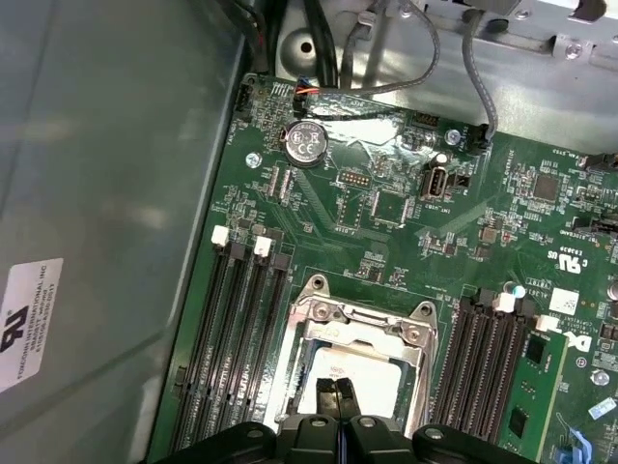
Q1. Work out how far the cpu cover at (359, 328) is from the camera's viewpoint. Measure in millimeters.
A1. It's roughly 185 millimeters from the lens.

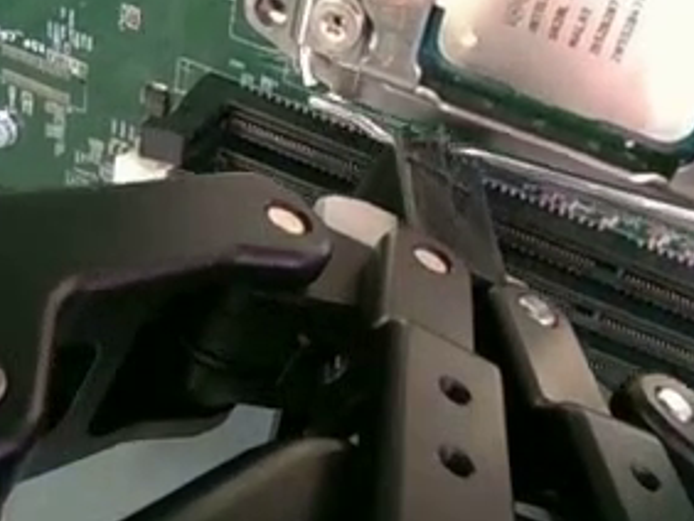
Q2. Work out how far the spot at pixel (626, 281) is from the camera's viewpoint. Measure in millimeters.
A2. It's roughly 158 millimeters from the lens.

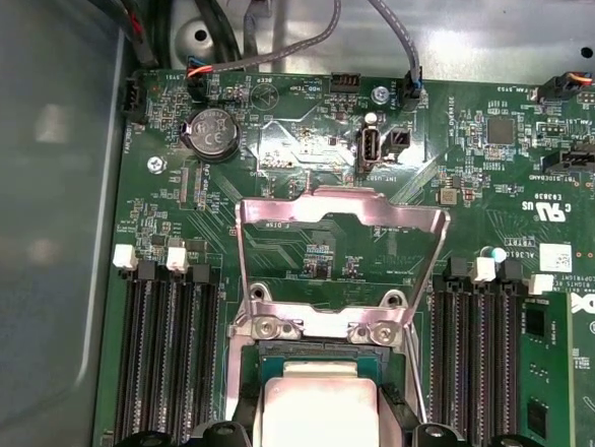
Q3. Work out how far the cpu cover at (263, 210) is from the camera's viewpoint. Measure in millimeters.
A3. It's roughly 115 millimeters from the lens.

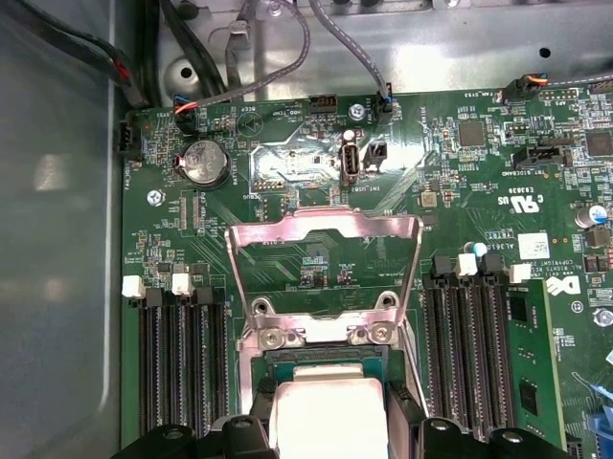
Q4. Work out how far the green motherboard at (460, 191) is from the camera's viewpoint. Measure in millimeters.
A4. It's roughly 171 millimeters from the lens.

